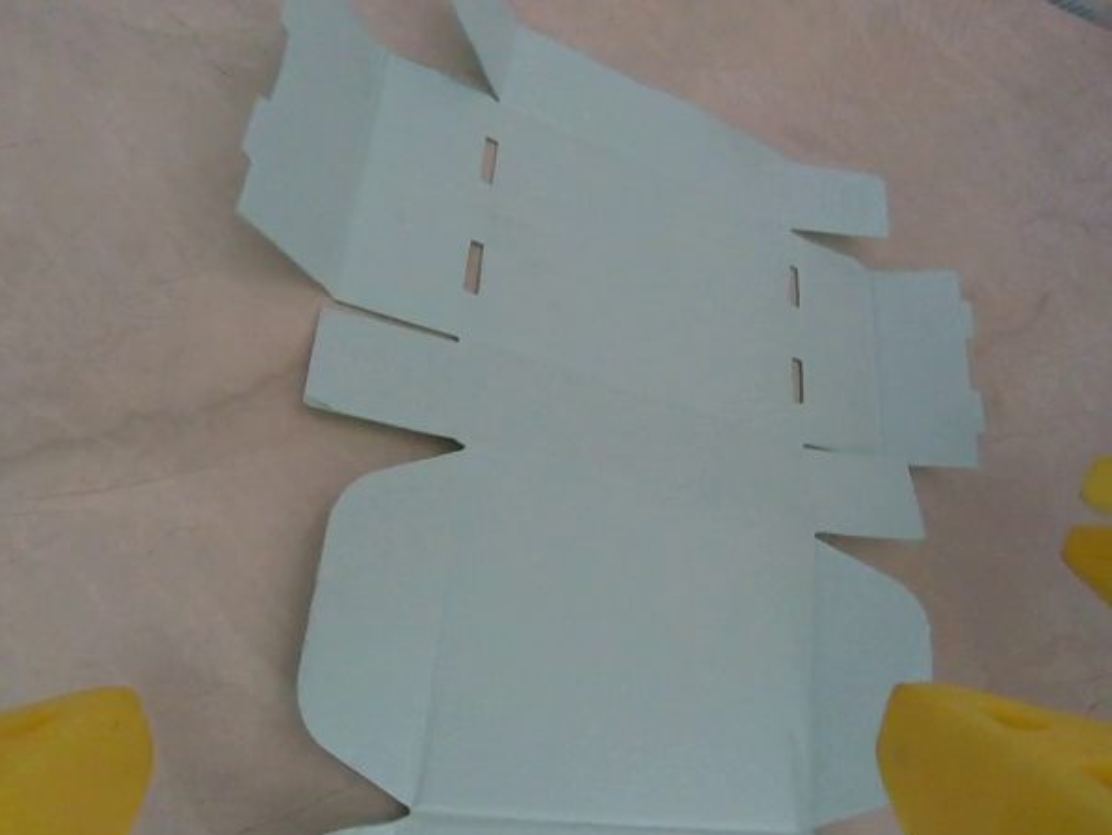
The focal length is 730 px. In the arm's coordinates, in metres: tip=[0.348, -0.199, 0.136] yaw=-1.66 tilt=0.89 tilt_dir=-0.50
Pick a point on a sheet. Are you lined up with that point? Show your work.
Sheet: pixel (610, 558)
Spot straight below the gripper: (313, 717)
Gap right in the picture ~ 0.092 m
Gap up in the picture ~ 0.048 m
Picture right, in the arm's axes = (cos(yaw), sin(yaw)) = (cos(-1.66), sin(-1.66)) = (-0.089, -0.996)
Picture up, in the arm's axes = (-sin(yaw), cos(yaw)) = (0.996, -0.089)
Move = gap right * picture right + gap up * picture up = 0.092 * (-0.089, -0.996) + 0.048 * (0.996, -0.089) = (0.040, -0.096) m
Target = tip + move = (0.348, -0.199) + (0.040, -0.096) = (0.388, -0.295) m
Length of the move = sqrt(0.040**2 + (-0.096)**2) = 0.104 m
Lined up (within 0.02 m)? 0.104 >= 0.02, so no
